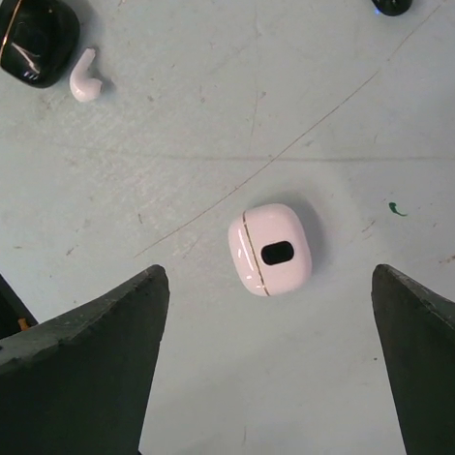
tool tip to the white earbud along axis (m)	0.139
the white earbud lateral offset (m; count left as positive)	0.109
